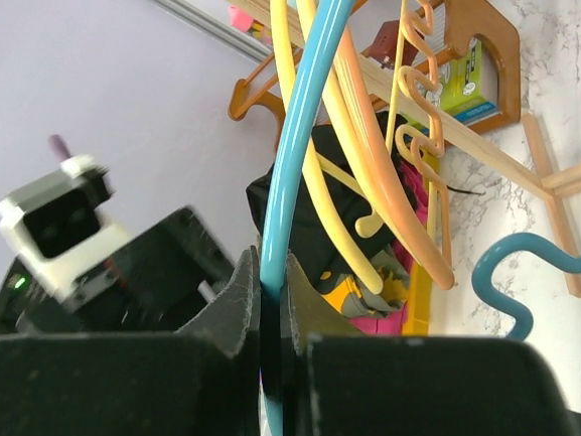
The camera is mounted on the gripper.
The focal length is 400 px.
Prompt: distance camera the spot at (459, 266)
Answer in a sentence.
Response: It's roughly 0.619 metres from the lens.

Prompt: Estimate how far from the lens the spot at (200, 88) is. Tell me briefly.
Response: About 0.950 metres from the camera.

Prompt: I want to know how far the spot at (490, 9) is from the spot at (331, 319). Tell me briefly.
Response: ~0.719 metres

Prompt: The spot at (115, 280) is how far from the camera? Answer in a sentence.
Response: That's 0.225 metres.

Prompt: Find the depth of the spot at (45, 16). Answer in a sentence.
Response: The spot at (45, 16) sits about 0.782 metres away.

